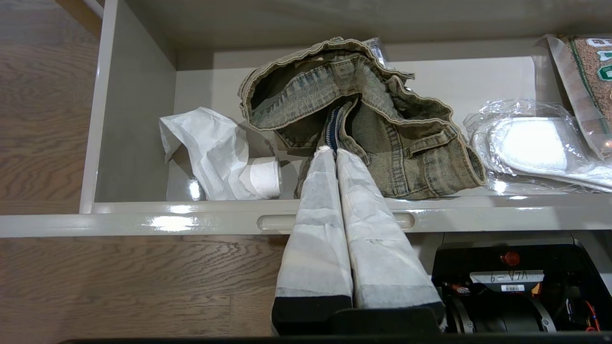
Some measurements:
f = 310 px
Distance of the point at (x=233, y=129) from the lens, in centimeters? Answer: 41.4 cm
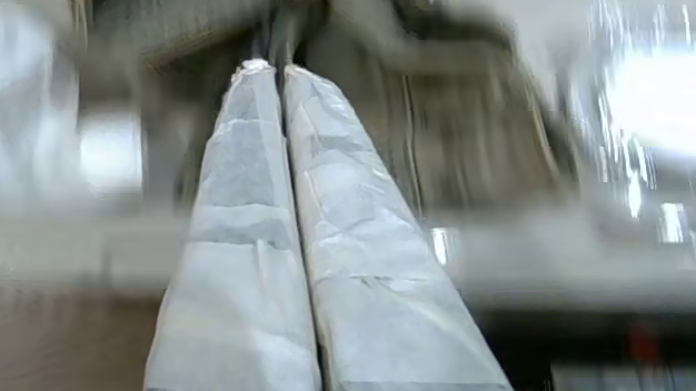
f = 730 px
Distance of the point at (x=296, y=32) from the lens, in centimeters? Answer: 34.1 cm
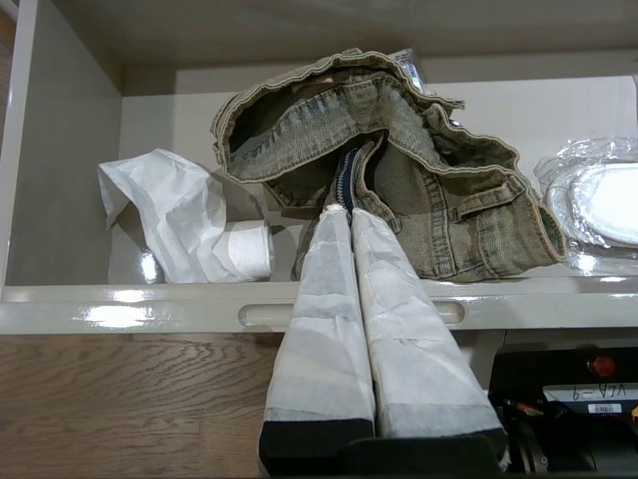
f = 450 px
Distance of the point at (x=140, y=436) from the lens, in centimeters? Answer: 80.2 cm
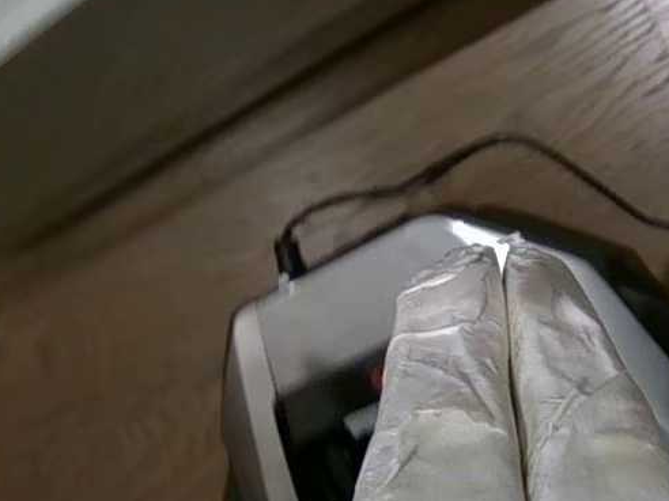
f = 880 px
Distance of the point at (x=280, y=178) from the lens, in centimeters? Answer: 112.0 cm
